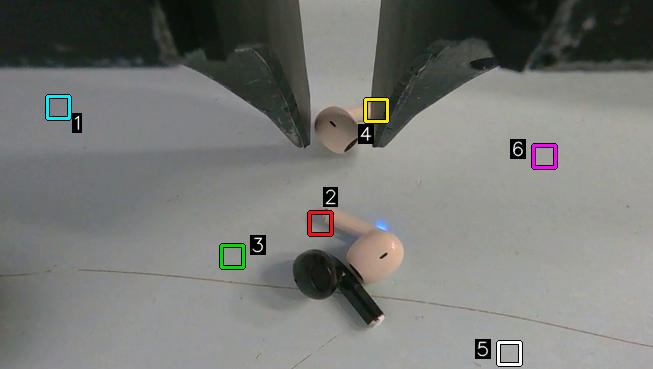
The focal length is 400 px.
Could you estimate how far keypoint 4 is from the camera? 4.6 inches
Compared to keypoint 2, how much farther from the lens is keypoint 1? 0.9 inches
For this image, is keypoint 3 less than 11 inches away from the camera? yes
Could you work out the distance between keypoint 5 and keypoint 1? 7.5 inches
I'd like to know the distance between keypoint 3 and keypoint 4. 2.6 inches
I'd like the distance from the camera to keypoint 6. 6.2 inches
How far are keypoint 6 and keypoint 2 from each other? 3.8 inches
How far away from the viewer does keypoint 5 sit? 4.7 inches
